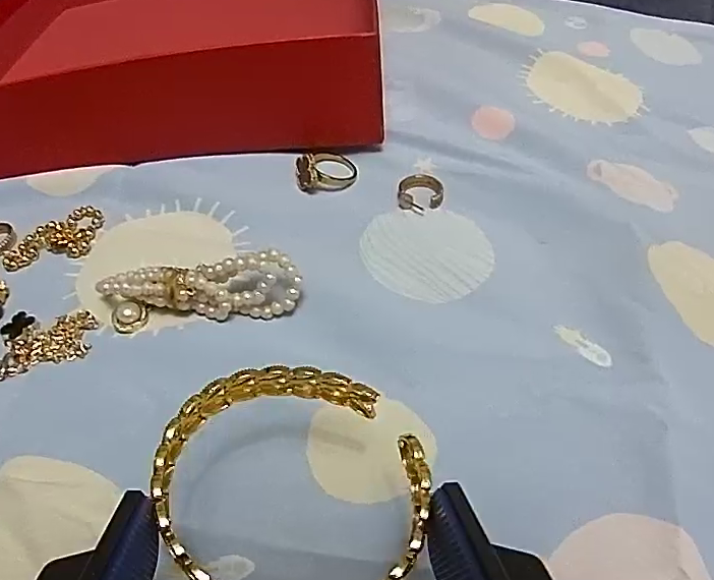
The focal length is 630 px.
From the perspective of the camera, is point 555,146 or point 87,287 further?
point 555,146

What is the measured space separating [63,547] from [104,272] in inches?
4.16

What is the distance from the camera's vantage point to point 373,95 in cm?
23.4

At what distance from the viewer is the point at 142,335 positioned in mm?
194

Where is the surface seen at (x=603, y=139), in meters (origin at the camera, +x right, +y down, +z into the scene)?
(0.112, -0.069, 0.263)

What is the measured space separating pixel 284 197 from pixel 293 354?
7.6 cm

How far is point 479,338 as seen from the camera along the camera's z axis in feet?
0.625

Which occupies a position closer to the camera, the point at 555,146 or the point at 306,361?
the point at 306,361

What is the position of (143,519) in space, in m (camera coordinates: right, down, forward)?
(-0.039, 0.043, 0.106)

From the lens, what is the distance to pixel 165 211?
0.779 feet

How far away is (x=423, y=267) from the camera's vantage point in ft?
0.695

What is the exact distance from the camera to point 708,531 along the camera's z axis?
0.467 feet

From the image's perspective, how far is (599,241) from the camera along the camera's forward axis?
218 millimetres

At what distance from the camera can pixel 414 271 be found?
210 mm

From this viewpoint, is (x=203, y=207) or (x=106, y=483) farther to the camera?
(x=203, y=207)

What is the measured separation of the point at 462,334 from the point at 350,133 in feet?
0.329

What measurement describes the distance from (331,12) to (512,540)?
1.032 ft
